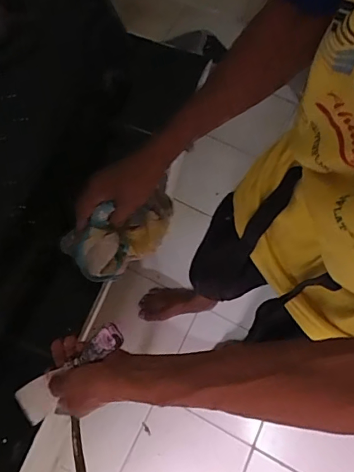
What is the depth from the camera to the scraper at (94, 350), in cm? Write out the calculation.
Opposite edges: (22, 412), (123, 336)
Physical size across the line of sight ~ 15.4 cm
Size in the image = sqrt((123 - 22)**2 + (412 - 336)**2) = 126 px
Focal length ~ 440 px
Distance = focal length * physical size / size in the image = 440 * 15.4 / 126 = 53.8 cm
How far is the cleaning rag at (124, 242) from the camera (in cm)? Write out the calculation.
Opposite edges: (61, 249), (166, 176)
Physical size across the line of sight ~ 17.7 cm
Size in the image = sqrt((166 - 61)**2 + (249 - 176)**2) = 128 px
Distance = focal length * physical size / size in the image = 440 * 17.7 / 128 = 60.8 cm
